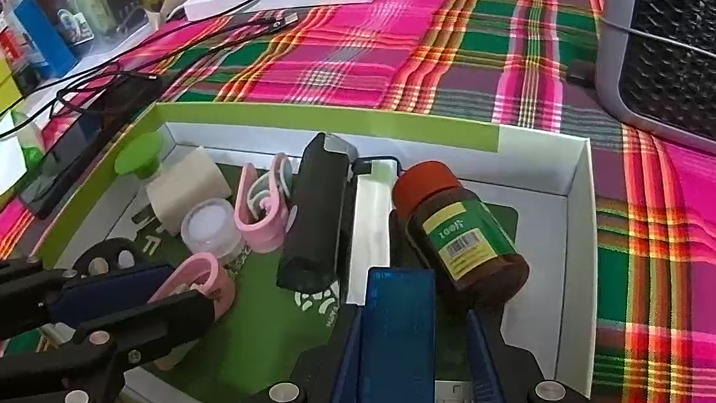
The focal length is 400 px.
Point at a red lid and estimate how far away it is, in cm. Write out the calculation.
Location: (427, 177)
Opposite edges: (394, 201), (448, 169)
Apparent span = √((448 − 394)² + (201 − 169)²) = 63 px
Physical span ≈ 2.4 cm
Depth = focal length × physical span ÷ apparent span = 400 × 2.4 ÷ 63 = 15.2 cm
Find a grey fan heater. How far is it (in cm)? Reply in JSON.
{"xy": [706, 8], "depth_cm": 12.9}
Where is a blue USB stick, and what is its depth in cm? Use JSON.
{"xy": [398, 326], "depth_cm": 11.4}
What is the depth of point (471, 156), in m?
0.169
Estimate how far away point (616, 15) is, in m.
0.162
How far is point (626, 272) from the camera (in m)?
0.146
